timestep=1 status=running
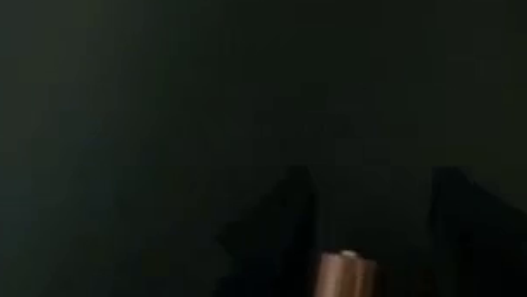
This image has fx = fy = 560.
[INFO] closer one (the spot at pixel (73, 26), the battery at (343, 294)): battery at (343, 294)
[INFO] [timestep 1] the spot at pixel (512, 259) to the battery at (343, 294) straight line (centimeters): 7.0
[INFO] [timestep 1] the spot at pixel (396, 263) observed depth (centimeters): 14.0
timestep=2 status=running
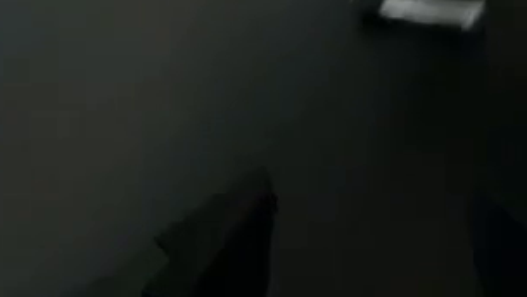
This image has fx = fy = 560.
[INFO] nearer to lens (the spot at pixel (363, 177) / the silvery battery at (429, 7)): spot at pixel (363, 177)
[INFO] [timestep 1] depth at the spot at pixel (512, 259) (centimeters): 6.7
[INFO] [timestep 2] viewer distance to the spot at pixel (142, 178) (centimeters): 19.1
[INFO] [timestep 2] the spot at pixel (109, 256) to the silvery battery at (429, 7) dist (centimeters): 13.5
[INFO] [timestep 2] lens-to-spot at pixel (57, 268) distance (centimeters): 18.1
